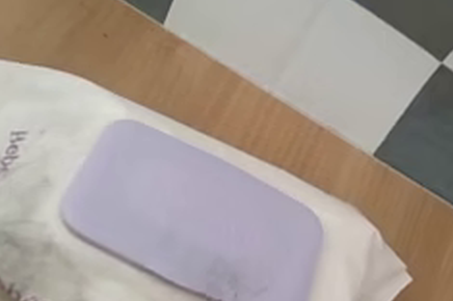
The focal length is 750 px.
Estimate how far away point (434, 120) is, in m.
0.47
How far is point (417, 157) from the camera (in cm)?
48.6
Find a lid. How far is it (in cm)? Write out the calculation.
Pixel: (193, 218)
Opposite edges: (83, 165), (312, 279)
Size in pixels = √((312 − 83)² + (279 − 165)²) = 256 px
Physical size ≈ 11.0 cm
Depth = focal length × physical size / size in pixels = 750 × 11.0 / 256 = 32.2 cm
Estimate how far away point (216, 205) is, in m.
0.33
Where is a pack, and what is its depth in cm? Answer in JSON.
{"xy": [2, 278], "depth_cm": 29.0}
